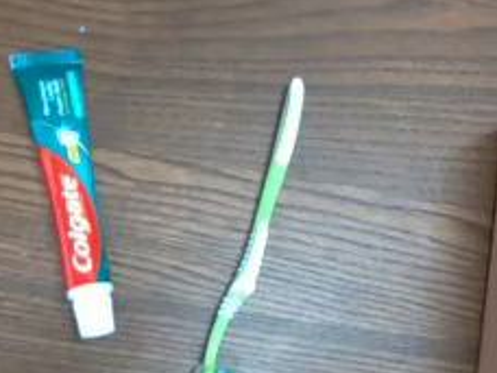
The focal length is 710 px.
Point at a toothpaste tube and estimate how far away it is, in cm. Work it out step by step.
Location: (49, 73)
Endpoints: (45, 53), (86, 338)
Span in pixels = sqrt((86 - 45)**2 + (338 - 53)**2) = 288 px
True span ~ 14.3 cm
Depth = focal length * true span / span in pixels = 710 * 14.3 / 288 = 35.3 cm
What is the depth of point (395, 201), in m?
0.377
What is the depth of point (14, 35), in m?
0.360
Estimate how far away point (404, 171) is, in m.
0.380
